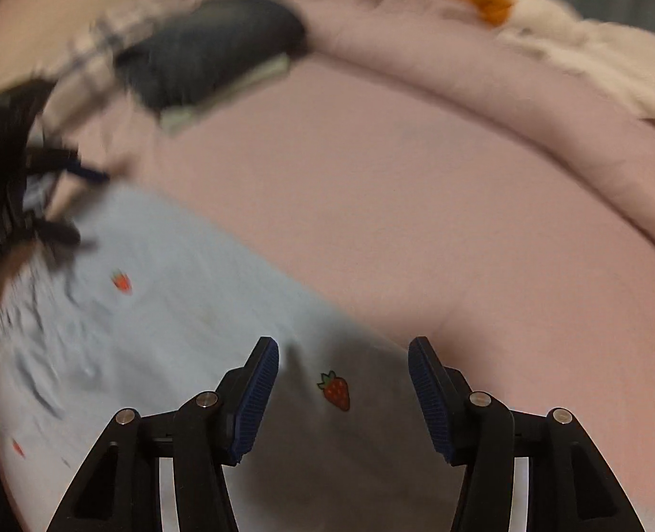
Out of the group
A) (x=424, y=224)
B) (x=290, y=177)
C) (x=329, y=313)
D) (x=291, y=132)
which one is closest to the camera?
(x=329, y=313)

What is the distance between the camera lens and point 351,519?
93 millimetres

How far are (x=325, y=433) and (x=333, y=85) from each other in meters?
0.317

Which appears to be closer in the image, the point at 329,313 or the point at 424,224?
the point at 329,313

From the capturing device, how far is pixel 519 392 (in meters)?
0.113

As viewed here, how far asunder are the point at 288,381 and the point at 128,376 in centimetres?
9.8

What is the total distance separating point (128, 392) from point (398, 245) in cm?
17.9

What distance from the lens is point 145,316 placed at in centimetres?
15.3

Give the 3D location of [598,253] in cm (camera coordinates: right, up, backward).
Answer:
(19.5, 1.0, -14.5)

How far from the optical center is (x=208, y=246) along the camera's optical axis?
176mm

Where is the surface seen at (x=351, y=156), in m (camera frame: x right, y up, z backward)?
(0.017, 0.082, -0.209)

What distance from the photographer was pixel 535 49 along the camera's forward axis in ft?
0.667

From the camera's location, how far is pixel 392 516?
0.091 m

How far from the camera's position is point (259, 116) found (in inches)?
10.01

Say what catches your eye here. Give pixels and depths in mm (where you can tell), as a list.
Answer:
- pants (157, 323): 150 mm
- rolled pink duvet (586, 133)

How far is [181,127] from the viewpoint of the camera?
0.871 ft

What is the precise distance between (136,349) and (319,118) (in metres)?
0.231

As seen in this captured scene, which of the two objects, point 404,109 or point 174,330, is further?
point 404,109
